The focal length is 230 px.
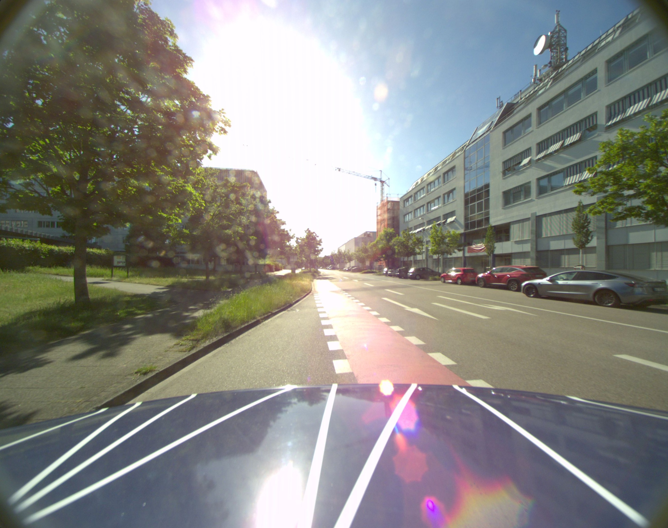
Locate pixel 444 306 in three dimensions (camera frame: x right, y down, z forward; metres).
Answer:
(4.51, 1.65, 9.72)

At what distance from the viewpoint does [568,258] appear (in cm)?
2086

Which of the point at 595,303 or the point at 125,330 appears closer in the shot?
the point at 125,330

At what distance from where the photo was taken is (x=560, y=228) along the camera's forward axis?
2140 cm

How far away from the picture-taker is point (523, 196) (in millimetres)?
25383

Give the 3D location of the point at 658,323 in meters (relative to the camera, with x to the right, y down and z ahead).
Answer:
(9.45, 1.65, 6.85)

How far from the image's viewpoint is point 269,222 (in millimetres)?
24116

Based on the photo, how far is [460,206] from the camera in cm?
3526

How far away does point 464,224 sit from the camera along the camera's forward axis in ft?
113

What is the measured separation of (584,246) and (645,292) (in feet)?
34.9

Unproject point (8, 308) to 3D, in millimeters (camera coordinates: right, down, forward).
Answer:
(-10101, 1287, 7240)

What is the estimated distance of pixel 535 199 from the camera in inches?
927

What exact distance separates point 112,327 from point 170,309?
7.97 feet

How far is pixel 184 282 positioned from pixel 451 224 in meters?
36.7

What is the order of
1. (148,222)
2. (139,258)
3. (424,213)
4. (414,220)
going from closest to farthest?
1. (148,222)
2. (139,258)
3. (424,213)
4. (414,220)

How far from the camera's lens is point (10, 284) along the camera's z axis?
11.1m

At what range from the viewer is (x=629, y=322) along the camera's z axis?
6.88 m

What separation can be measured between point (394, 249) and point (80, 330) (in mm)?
37975

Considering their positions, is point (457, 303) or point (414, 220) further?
point (414, 220)

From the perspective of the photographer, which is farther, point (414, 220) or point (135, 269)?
point (414, 220)

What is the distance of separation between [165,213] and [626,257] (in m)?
28.4

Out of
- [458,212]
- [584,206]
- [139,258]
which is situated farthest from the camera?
[458,212]

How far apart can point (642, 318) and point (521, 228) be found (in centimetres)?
2115
